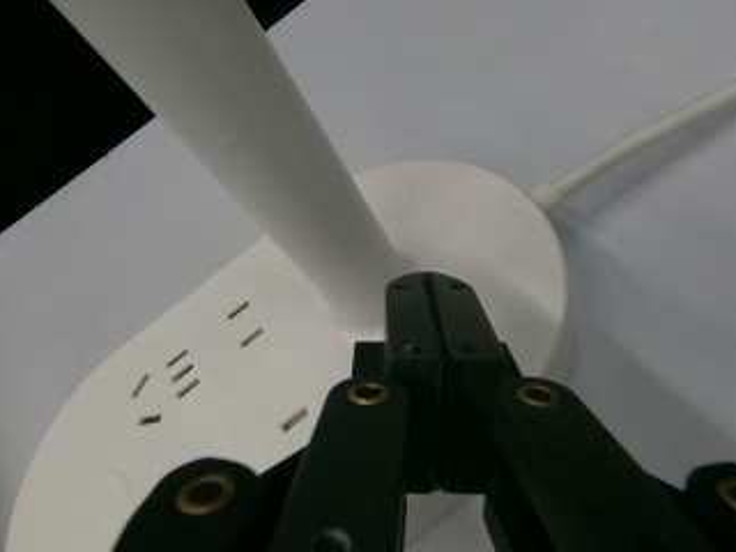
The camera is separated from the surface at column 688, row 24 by nineteen centimetres.
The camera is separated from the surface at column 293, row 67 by twenty-eight centimetres.
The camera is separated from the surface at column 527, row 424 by six centimetres.
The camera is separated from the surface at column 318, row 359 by fourteen centimetres.
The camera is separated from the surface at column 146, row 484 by fourteen centimetres.
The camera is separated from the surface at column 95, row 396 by sixteen centimetres.
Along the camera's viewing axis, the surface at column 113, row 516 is thirteen centimetres out.
